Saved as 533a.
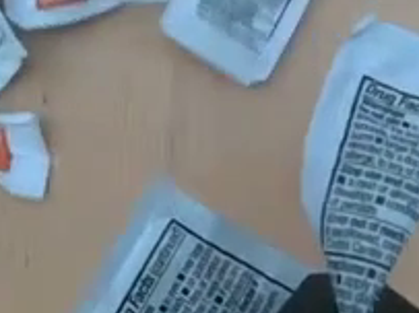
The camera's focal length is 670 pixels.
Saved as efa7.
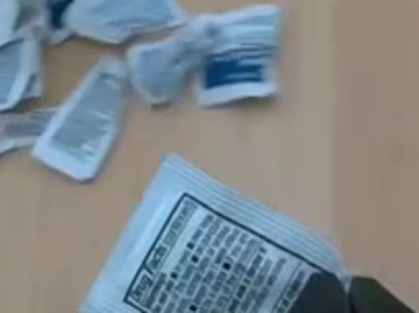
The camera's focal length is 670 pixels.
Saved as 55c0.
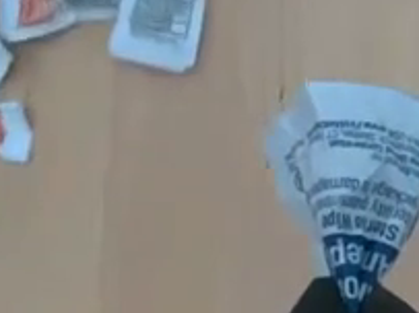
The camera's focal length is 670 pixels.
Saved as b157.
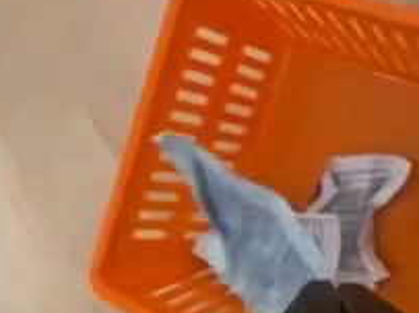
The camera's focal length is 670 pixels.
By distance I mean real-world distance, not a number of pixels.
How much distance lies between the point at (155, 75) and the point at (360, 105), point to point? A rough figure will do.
About 3 inches.
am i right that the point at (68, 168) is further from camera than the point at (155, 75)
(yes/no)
Yes.
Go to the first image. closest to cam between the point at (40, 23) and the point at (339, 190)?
The point at (339, 190).
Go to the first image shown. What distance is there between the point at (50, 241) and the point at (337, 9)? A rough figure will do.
About 4 inches.
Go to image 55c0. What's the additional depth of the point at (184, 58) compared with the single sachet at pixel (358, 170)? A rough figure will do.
About 6 inches.
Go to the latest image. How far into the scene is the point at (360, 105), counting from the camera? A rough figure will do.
About 9 inches.
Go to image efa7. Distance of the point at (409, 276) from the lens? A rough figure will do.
About 11 inches.
